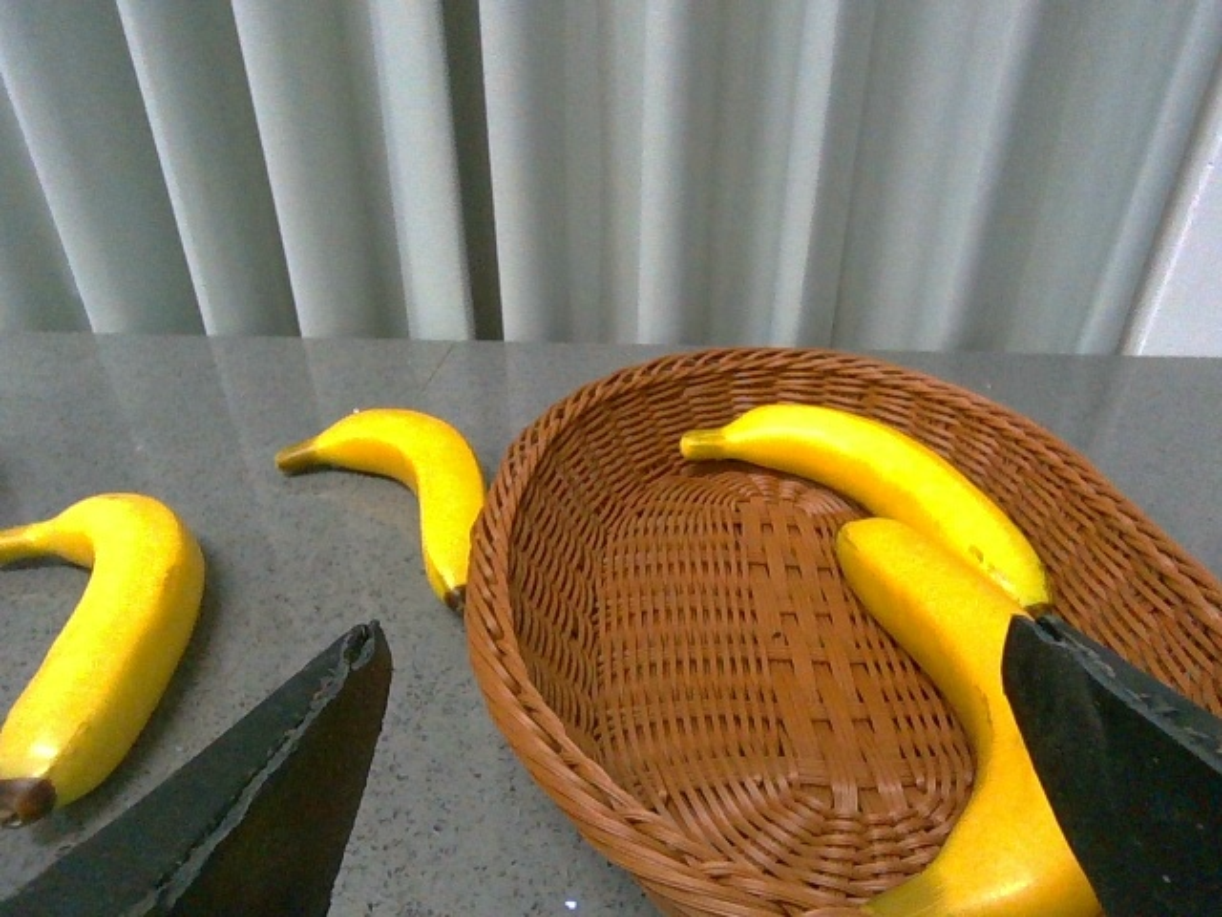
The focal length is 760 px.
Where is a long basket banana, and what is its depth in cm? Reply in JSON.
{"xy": [842, 449], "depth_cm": 38.4}
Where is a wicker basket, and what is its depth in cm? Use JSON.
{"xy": [684, 673], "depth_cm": 29.6}
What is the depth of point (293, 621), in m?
0.336
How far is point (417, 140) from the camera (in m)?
0.574
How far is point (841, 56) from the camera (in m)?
0.531
